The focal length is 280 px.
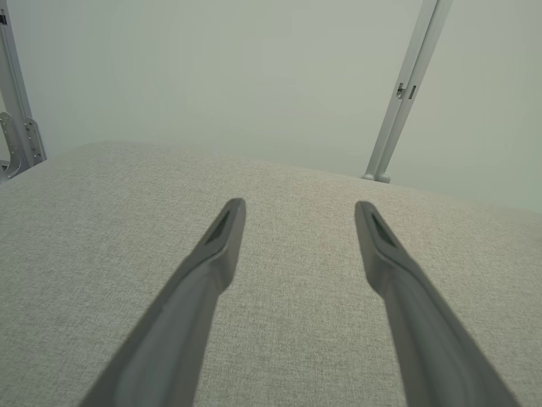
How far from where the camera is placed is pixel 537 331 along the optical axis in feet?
0.761

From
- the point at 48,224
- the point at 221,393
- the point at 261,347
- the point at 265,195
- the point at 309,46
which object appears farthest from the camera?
the point at 309,46

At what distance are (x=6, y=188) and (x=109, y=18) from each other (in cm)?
49.6

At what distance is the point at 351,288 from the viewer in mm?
249

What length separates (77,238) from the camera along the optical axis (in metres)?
0.263

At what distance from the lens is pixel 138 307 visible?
0.706ft

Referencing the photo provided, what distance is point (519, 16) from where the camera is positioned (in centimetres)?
54.4

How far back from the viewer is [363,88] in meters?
0.650

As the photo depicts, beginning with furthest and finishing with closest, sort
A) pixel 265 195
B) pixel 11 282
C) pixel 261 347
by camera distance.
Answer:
pixel 265 195 → pixel 11 282 → pixel 261 347

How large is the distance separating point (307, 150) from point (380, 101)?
8.77 inches

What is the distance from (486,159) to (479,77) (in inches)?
9.28

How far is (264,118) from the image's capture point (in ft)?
2.318

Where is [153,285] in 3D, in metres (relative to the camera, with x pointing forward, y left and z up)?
(0.232, 0.095, -0.067)

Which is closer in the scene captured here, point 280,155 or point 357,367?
point 357,367

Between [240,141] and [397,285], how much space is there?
70.8cm

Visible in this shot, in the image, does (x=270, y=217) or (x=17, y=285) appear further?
(x=270, y=217)

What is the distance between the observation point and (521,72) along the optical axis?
602mm

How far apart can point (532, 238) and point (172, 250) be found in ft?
1.587

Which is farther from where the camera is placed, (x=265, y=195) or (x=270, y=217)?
(x=265, y=195)

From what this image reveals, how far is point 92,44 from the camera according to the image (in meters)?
0.646

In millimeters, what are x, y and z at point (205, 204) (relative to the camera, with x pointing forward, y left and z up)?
(323, 76, -1)

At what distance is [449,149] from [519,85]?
219 mm

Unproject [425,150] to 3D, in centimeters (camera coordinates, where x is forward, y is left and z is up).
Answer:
(72.9, -43.0, 14.9)
